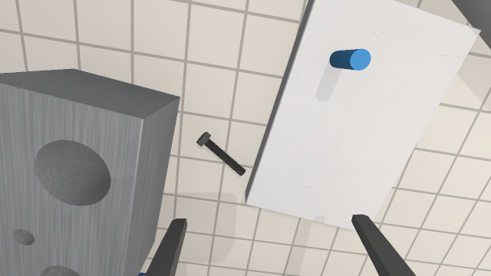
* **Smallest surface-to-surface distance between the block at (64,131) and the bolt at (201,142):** 0.014 m
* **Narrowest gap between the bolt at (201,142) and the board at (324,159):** 0.004 m
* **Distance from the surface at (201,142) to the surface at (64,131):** 0.060 m
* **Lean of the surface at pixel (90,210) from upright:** 90°
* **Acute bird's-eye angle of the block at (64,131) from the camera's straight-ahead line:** 16°
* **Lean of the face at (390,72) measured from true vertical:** 90°
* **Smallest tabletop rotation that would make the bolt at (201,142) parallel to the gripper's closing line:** 45°
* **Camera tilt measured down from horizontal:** 71°
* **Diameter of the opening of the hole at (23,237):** 0.008 m
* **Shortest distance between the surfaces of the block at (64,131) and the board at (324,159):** 0.049 m
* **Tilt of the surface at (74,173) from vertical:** 0°
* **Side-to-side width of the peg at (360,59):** 0.008 m
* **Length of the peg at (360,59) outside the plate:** 0.022 m
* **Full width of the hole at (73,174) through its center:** 0.027 m
